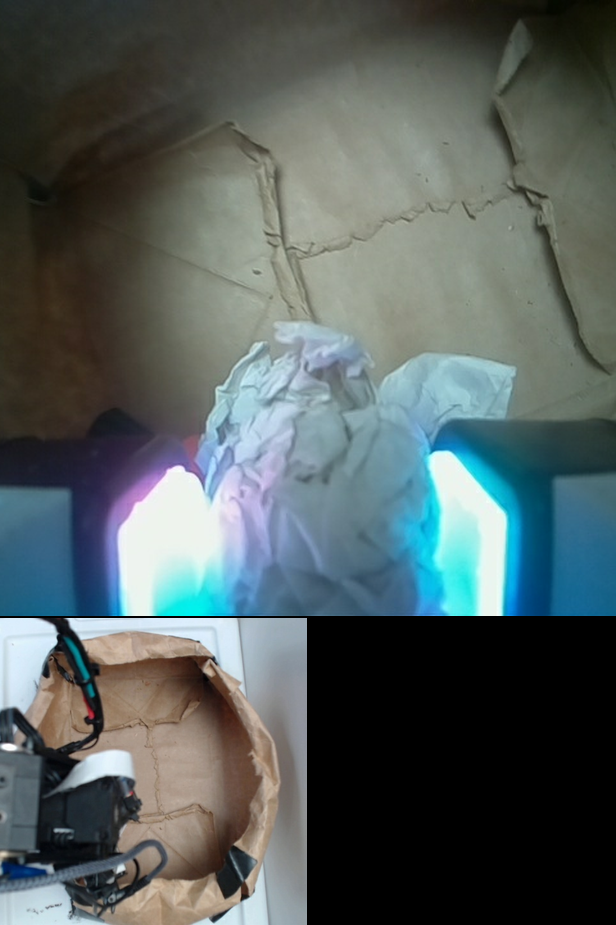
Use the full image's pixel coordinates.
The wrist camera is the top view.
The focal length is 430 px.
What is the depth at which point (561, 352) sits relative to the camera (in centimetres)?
16.3

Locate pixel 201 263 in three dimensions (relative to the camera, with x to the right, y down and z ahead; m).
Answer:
(-0.042, -0.018, 0.167)

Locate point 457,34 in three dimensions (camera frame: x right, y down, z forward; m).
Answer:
(0.060, -0.110, 0.166)

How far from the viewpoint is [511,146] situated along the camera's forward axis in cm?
16.5

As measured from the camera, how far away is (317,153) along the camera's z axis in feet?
0.544

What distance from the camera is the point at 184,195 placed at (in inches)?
6.61

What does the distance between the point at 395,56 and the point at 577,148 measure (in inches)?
3.18

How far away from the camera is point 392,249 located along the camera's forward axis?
0.543 ft

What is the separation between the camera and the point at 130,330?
16.6 cm

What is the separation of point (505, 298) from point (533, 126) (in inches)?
2.71

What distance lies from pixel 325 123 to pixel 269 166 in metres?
0.028

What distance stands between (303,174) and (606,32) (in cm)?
13.9

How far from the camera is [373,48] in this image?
166mm

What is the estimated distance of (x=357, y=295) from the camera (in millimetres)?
164
